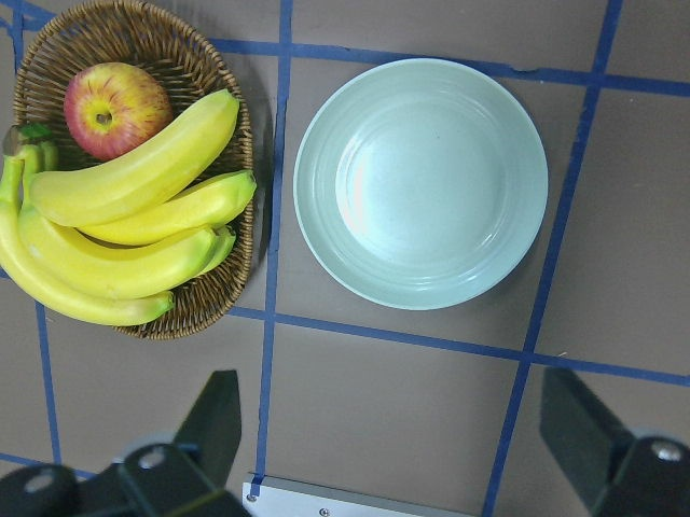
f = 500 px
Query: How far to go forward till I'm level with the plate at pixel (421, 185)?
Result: Roughly 26.5 centimeters ahead of the tips.
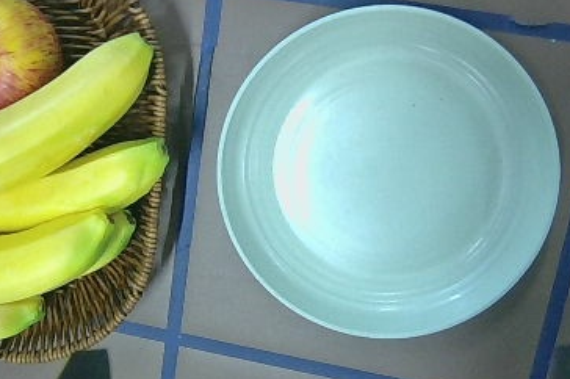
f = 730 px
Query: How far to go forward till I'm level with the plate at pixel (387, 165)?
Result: Roughly 28.7 centimeters ahead of the tips.
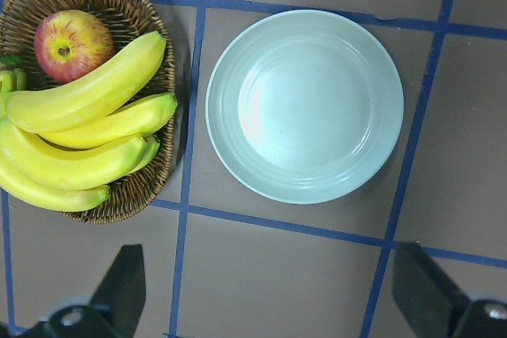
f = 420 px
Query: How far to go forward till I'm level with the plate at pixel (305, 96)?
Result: Roughly 28.7 centimeters ahead of the tips.
